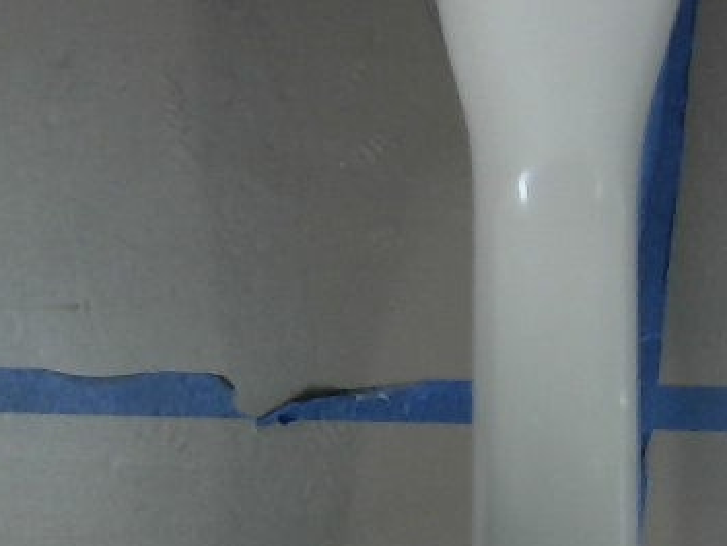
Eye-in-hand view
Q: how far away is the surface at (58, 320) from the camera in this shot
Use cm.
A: 19.9 cm
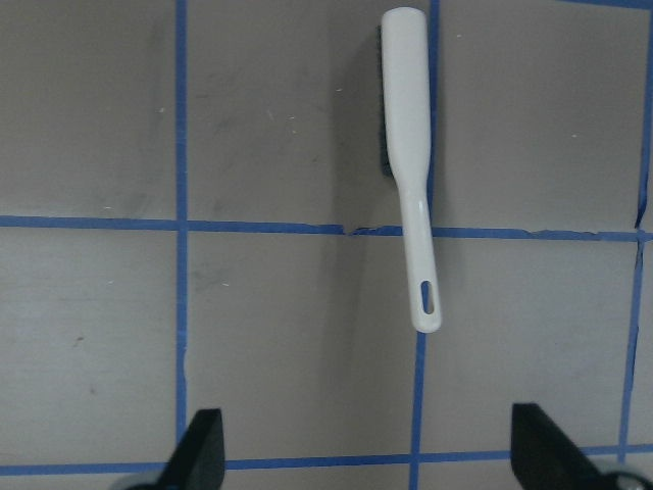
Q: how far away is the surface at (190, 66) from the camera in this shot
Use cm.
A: 43.1 cm
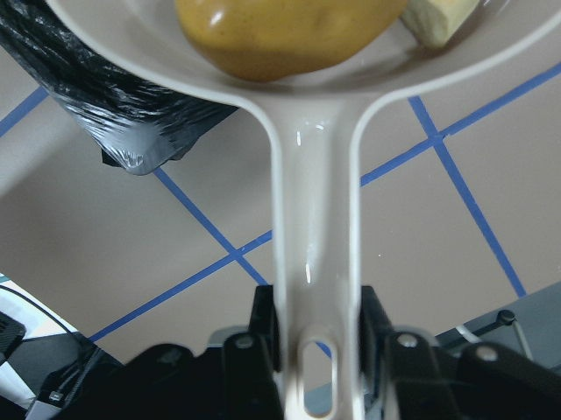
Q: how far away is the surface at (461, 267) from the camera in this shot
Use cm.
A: 45.4 cm
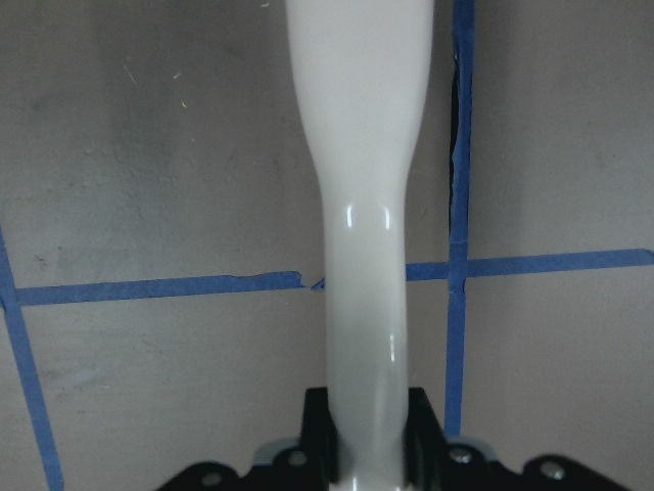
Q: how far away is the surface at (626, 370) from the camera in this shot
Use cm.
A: 27.7 cm
